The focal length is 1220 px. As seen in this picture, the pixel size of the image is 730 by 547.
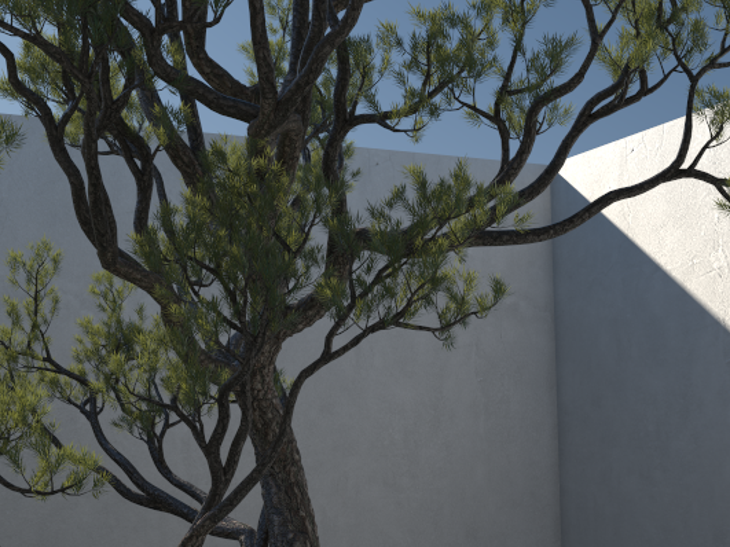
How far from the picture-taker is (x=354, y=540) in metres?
6.38

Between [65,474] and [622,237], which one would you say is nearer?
[65,474]

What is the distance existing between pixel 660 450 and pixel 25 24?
16.2ft

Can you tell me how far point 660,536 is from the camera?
6332 mm

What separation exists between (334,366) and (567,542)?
5.86 ft

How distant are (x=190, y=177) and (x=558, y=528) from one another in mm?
4620

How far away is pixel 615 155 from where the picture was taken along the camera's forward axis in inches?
270

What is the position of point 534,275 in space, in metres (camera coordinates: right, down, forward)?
(0.98, 0.02, 7.20)

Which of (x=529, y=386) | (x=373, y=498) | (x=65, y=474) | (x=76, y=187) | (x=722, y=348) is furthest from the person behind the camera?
(x=529, y=386)

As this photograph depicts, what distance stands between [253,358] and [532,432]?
4811 millimetres

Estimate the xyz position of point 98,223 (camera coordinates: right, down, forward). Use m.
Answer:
(-0.56, -0.10, 2.56)

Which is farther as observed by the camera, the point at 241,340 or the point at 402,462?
the point at 402,462

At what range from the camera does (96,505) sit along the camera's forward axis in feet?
18.8

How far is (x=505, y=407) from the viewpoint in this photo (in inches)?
274

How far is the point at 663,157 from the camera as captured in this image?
21.4 feet

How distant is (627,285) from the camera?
6.69 m

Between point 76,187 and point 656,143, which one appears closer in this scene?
point 76,187

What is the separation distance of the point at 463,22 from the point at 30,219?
11.9 feet

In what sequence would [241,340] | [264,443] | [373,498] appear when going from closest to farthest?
1. [264,443]
2. [241,340]
3. [373,498]

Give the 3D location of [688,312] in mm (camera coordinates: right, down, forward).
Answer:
(1635, 204, 6288)

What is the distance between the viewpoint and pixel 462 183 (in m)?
2.35

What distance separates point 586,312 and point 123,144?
4543 mm

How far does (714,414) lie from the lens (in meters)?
6.08
